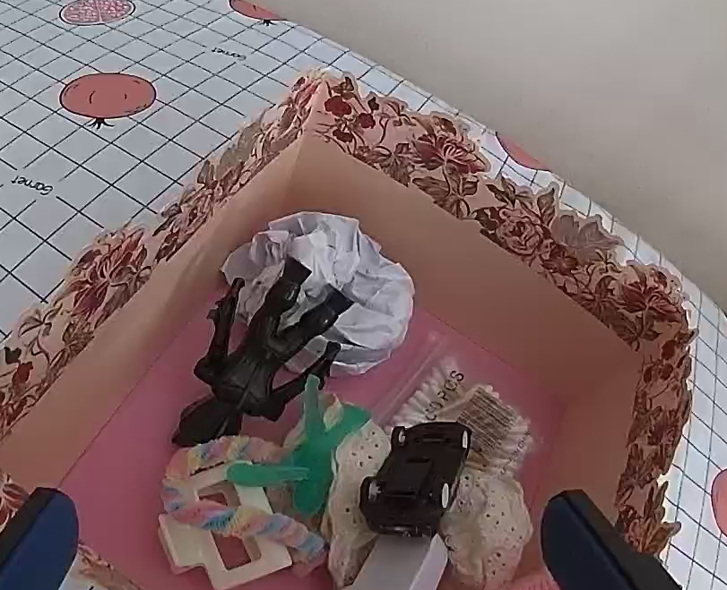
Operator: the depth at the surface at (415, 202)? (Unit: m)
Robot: Around 0.286 m.
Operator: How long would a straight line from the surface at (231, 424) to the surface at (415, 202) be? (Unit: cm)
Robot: ~14.6 cm
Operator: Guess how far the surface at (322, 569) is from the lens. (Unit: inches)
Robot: The surface at (322, 569) sits about 9.0 in away.
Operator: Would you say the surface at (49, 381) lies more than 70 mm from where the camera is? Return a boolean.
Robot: True
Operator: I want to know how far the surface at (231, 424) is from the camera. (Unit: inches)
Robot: The camera is 8.9 in from the surface at (231, 424).
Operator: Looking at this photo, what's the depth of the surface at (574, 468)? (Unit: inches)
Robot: The surface at (574, 468) sits about 10.8 in away.
